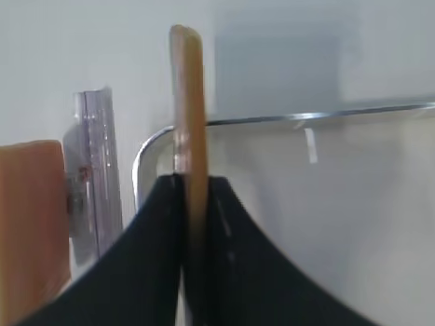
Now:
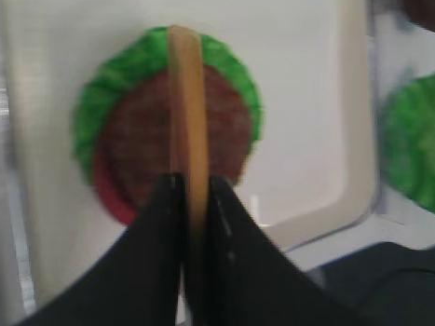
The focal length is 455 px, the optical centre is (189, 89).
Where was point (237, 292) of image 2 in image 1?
on the gripper
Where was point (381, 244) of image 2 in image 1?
out of view
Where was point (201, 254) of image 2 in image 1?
on the gripper
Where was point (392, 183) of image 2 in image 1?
out of view
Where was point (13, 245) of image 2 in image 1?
out of view
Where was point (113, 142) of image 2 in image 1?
out of view
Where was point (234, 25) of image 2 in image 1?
out of view
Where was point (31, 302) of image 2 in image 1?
out of view
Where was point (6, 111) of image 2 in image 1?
out of view
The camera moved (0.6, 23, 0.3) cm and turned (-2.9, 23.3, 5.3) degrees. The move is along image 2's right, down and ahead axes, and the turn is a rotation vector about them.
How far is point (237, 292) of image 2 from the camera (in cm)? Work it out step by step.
Same point in image 1: it moves with the camera, so can't triangulate
Depth by eye ≈ 6.8 cm
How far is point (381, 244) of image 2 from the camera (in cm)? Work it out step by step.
Same point in image 1: out of view, so can't triangulate
Depth by eye ≈ 38.0 cm
